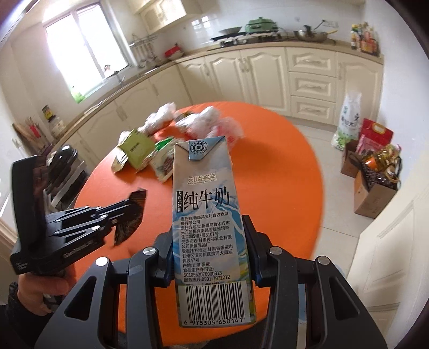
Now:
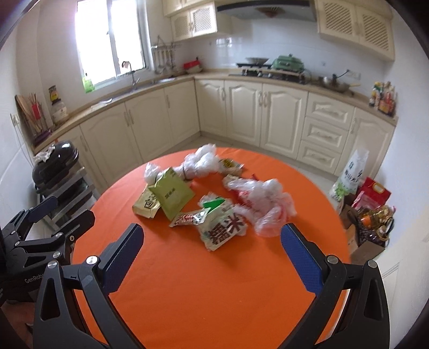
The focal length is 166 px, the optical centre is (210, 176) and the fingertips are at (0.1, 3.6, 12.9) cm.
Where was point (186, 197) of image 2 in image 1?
[150, 148]
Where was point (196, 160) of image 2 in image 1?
[154, 116]
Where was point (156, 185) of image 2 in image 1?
[123, 143]
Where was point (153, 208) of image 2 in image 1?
[122, 162]
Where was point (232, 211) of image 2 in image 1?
[177, 143]
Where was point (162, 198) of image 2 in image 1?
[128, 152]
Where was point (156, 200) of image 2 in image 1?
[126, 156]
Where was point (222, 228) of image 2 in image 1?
[170, 160]
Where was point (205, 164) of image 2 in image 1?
[160, 116]
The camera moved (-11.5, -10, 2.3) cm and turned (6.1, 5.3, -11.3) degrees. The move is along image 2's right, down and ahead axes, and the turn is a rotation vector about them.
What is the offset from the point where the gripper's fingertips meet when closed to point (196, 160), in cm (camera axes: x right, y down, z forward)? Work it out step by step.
In image 1: (154, 116)
Lens distortion: too large to triangulate
Estimated depth ≈ 35.7 cm
Right of the camera = (x − centre x) × depth / focal length = (196 − 210) × 35.7 / 166 = -3.0 cm
Down from the camera = (y − centre y) × depth / focal length = (160 − 176) × 35.7 / 166 = -3.4 cm
From the fingertips = (right, down, depth) − fingertips = (-3.0, -3.4, 35.7) − (0.1, 3.6, 12.9) = (-3.1, -7.0, 22.8) cm
Would closing now pinch that exact spot? no
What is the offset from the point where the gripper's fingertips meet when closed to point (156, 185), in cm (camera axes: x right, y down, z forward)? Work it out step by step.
In image 1: (123, 143)
Lens distortion: too large to triangulate
Estimated depth ≈ 30.8 cm
Right of the camera ≈ -10.4 cm
Down from the camera ≈ 1.8 cm
From the fingertips = (right, down, depth) − fingertips = (-10.4, 1.8, 30.8) − (0.1, 3.6, 12.9) = (-10.5, -1.8, 17.9) cm
Would closing now pinch that exact spot? no
